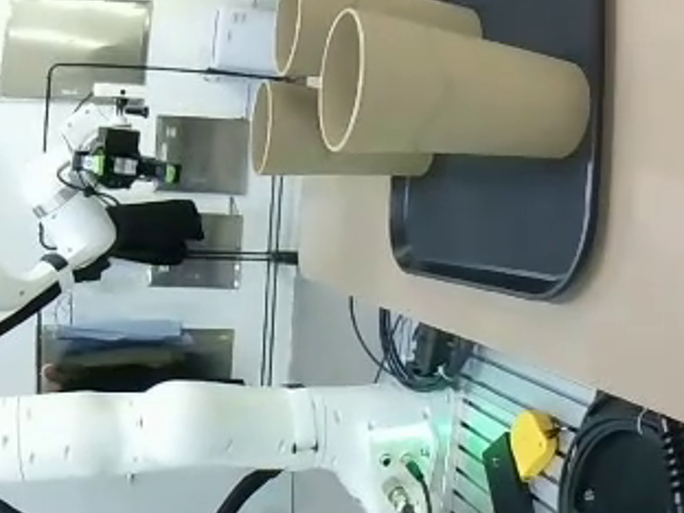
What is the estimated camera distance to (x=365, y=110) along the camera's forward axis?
0.443 m

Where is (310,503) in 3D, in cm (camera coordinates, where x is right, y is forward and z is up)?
(-16.7, 407.8, -130.3)

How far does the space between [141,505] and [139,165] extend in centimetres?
350.3

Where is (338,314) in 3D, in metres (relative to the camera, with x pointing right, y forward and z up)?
(-0.014, 3.579, -0.260)

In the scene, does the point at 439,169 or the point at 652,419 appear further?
the point at 439,169

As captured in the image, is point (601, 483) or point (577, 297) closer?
point (577, 297)

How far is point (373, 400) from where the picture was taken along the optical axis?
1.017 metres

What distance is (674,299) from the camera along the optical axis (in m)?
0.410

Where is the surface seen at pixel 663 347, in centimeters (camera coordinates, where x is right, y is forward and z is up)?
(17.9, 41.7, -4.7)

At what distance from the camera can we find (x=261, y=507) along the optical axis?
4.332 m

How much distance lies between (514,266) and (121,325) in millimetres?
3762

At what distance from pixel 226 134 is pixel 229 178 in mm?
240

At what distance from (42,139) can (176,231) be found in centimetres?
87.6

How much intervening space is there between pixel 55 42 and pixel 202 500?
263.5 cm

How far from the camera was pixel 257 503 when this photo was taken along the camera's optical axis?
432.2cm

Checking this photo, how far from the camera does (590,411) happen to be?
675 millimetres

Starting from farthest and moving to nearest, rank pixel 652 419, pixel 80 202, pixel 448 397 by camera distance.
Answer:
1. pixel 80 202
2. pixel 448 397
3. pixel 652 419

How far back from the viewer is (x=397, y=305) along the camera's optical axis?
79.6 cm

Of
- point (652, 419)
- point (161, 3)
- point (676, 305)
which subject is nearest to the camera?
point (676, 305)

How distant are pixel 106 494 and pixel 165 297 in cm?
113.7

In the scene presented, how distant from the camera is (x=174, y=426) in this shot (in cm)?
89.2

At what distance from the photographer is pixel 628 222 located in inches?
17.92

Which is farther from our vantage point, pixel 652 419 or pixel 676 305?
pixel 652 419
